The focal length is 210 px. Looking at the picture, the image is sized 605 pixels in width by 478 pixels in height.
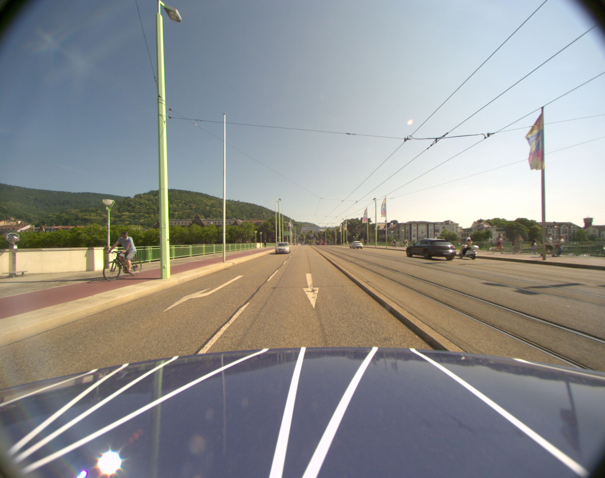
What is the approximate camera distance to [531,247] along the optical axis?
18334 mm

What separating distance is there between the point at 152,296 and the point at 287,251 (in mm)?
19810

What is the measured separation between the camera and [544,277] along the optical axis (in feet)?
28.9

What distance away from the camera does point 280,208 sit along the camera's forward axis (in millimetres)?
46327

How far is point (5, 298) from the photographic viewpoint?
582 cm

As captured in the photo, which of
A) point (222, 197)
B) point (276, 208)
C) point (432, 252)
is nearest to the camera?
point (222, 197)

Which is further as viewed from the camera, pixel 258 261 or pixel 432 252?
pixel 258 261

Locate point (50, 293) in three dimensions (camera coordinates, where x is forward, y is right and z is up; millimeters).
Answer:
(6299, -7515, -1548)

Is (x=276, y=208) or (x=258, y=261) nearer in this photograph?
(x=258, y=261)

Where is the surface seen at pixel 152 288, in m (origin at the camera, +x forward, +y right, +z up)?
(7.08, -5.05, -1.58)

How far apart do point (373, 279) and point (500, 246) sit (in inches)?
766

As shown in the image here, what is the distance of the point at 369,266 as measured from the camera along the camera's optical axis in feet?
39.5

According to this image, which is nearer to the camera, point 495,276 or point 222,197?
point 495,276

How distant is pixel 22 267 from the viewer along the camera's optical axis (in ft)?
27.9

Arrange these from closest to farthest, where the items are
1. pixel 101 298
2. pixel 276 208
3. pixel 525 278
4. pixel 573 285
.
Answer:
pixel 101 298 < pixel 573 285 < pixel 525 278 < pixel 276 208

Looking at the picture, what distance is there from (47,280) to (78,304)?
17.4 feet

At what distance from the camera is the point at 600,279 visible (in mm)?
8437

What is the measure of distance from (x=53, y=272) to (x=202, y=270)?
577cm

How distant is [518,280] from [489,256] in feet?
42.8

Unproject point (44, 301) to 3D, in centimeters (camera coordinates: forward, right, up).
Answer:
(548, -669, -155)

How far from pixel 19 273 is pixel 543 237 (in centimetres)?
2736

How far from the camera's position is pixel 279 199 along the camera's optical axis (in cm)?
4611

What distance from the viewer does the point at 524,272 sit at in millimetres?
10148
